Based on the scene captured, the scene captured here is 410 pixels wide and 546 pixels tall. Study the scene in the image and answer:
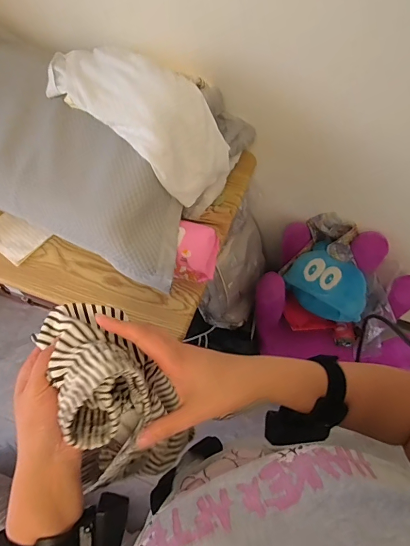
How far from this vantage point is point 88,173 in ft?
2.603

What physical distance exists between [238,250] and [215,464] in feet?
2.423

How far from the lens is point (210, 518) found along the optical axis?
0.266 metres

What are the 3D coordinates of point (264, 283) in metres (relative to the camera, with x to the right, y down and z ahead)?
(0.188, 0.035, 1.199)

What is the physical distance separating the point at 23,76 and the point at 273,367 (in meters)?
0.877

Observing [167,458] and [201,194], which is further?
[201,194]

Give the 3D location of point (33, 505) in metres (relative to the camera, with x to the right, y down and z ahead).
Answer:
(-0.150, 0.204, 0.319)

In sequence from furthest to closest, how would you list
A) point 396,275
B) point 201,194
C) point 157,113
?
point 396,275 > point 201,194 > point 157,113

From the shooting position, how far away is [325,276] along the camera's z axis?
3.688 ft

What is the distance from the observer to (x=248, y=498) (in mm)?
276

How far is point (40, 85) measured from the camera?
850 mm

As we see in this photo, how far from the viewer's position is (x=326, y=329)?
1224 mm

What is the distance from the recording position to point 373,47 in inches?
33.19

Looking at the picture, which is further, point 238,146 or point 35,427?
point 238,146

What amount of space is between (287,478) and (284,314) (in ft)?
3.158

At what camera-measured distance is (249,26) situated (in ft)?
3.038

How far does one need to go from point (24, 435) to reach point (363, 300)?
1.068m

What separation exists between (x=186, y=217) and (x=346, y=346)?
72.4cm

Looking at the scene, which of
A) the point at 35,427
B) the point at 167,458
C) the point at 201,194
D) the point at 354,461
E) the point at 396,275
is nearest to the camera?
the point at 354,461

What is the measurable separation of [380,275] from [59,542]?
1.111 m

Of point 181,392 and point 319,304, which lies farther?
point 319,304

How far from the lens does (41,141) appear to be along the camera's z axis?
0.834m

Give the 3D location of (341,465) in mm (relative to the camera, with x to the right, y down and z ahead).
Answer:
(101, 143, 276)
